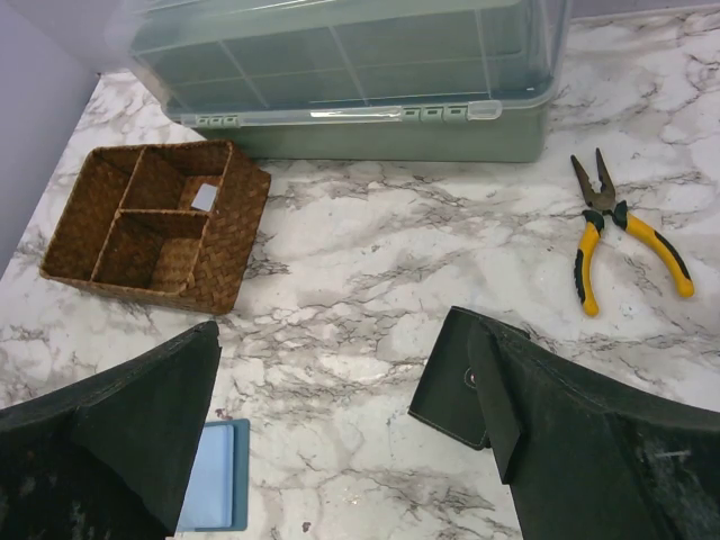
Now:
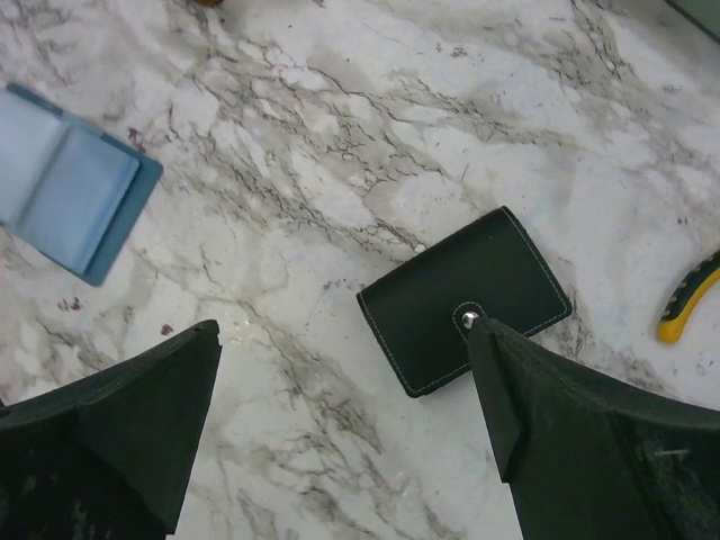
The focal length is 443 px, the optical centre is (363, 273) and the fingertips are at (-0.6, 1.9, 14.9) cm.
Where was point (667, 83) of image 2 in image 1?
[487, 193]
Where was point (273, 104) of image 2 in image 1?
[293, 339]
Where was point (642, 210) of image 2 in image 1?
[526, 258]
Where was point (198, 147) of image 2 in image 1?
[263, 393]
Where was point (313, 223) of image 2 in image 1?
[356, 390]
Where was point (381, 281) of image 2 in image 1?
[416, 395]
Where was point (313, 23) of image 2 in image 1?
[289, 284]
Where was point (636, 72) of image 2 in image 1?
[468, 198]
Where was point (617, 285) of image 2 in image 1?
[546, 303]
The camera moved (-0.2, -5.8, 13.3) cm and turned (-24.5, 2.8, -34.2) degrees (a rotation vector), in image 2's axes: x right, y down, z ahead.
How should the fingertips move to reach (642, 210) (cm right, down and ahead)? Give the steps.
In image 1: (526, 258)
Lens distortion: small
Without the rotation = (526, 258) rotated by (24.5, -2.8, 34.2) degrees = (548, 166)
Shift in x = 548 - 642 = -94 px
Pixels from centre = 548 - 363 = 185 px
Depth = (focal length * move right - pixels from centre * move ahead) / shift = (443 * (-0.2) - 185 * 13.3) / (-94) = (-88.6 - 2460.5) / (-94) = -2549.1 / (-94) = 27.1 cm
Right of the camera ~ 17.3 cm
Down from the camera ~ -3.9 cm
From the fingertips = (right, down, depth) - fingertips = (17.3, -3.9, 27.1) - (-0.6, 1.9, 14.9) = (17.9, -5.8, 12.2) cm
Is that point where the fingertips would close? no
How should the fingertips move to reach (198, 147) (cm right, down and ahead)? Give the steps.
In image 1: (263, 393)
Lens distortion: small
Without the rotation = (263, 393) rotated by (24.5, -2.8, 34.2) degrees = (245, 126)
Shift in x = 245 - 198 = 47 px
Pixels from centre = 245 - 363 = -118 px
Depth = (focal length * move right - pixels from centre * move ahead) / shift = (443 * (-0.2) - (-118) * 13.3) / 47 = (-88.6 - (-1569.4)) / 47 = 1480.8 / 47 = 31.5 cm
Right of the camera = (x - centre x) * depth / focal length = (198 - 363) * 31.5 / 443 = -11.7 cm
Down from the camera = (y - centre y) * depth / focal length = (147 - 273) * 31.5 / 443 = -9.0 cm
From the fingertips = (right, down, depth) - fingertips = (-11.7, -9.0, 31.5) - (-0.6, 1.9, 14.9) = (-11.1, -10.9, 16.6) cm
Is that point where the fingertips would close? no
